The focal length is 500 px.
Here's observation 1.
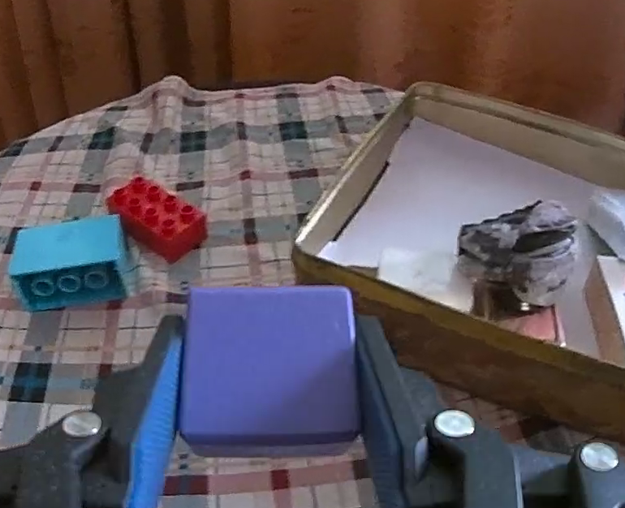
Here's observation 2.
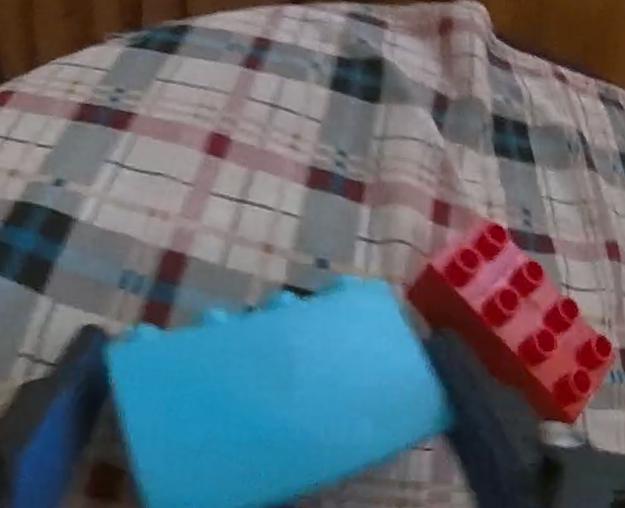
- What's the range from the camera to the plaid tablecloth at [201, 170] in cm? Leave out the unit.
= 15.0
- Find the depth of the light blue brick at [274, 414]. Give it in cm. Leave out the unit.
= 9.0
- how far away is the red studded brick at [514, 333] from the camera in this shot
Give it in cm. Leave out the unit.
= 12.8
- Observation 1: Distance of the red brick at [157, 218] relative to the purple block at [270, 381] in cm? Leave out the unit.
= 20.7
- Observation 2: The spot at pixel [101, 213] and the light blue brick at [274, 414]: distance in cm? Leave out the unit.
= 8.0
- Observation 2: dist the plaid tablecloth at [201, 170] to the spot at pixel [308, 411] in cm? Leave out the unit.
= 8.8
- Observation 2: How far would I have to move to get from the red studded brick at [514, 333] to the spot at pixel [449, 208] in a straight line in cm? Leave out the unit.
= 5.3
